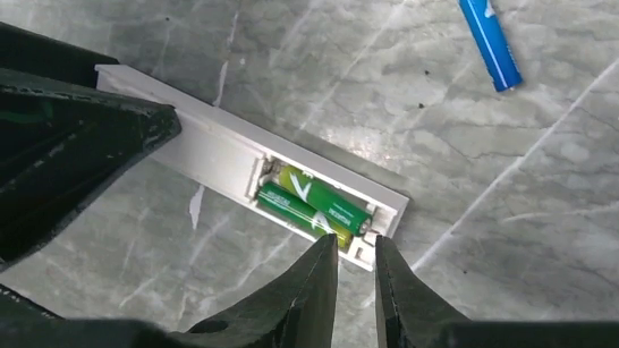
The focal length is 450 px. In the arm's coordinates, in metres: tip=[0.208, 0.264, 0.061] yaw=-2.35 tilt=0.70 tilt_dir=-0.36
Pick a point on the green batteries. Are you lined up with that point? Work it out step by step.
Green batteries: at (312, 204)
Spot straight below the gripper: (383, 218)
Offset right in the image ≈ -0.027 m
Offset up in the image ≈ 0.006 m
Image right, in the arm's axes = (cos(yaw), sin(yaw)) = (cos(-2.35), sin(-2.35)) = (-0.703, -0.711)
Image up, in the arm's axes = (-sin(yaw), cos(yaw)) = (0.711, -0.703)
Move = offset right * image right + offset up * image up = -0.027 * (-0.703, -0.711) + 0.006 * (0.711, -0.703) = (0.023, 0.015) m
Target = tip + move = (0.208, 0.264) + (0.023, 0.015) = (0.231, 0.279) m
Length of the move = sqrt(0.023^2 + 0.015^2) = 0.027 m
Lined up (within 0.02 m)? 0.027 >= 0.02, so no
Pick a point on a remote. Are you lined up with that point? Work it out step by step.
Remote: at (215, 136)
Spot straight below the gripper: (383, 218)
Offset right in the image ≈ -0.071 m
Offset up in the image ≈ 0.031 m
Image right, in the arm's axes = (cos(yaw), sin(yaw)) = (cos(-2.35), sin(-2.35)) = (-0.703, -0.711)
Image up, in the arm's axes = (-sin(yaw), cos(yaw)) = (0.711, -0.703)
Move = offset right * image right + offset up * image up = -0.071 * (-0.703, -0.711) + 0.031 * (0.711, -0.703) = (0.072, 0.029) m
Target = tip + move = (0.208, 0.264) + (0.072, 0.029) = (0.280, 0.293) m
Length of the move = sqrt(0.072^2 + 0.029^2) = 0.078 m
Lined up (within 0.02 m)? 0.078 >= 0.02, so no
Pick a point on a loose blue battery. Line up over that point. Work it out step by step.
Loose blue battery: at (486, 15)
Spot straight below the gripper: (383, 218)
Offset right in the image ≈ 0.034 m
Offset up in the image ≈ 0.076 m
Image right, in the arm's axes = (cos(yaw), sin(yaw)) = (cos(-2.35), sin(-2.35)) = (-0.703, -0.711)
Image up, in the arm's axes = (-sin(yaw), cos(yaw)) = (0.711, -0.703)
Move = offset right * image right + offset up * image up = 0.034 * (-0.703, -0.711) + 0.076 * (0.711, -0.703) = (0.030, -0.078) m
Target = tip + move = (0.208, 0.264) + (0.030, -0.078) = (0.238, 0.186) m
Length of the move = sqrt(0.030^2 + (-0.078)^2) = 0.084 m
Lined up already (within 0.02 m)? 0.084 >= 0.02, so no
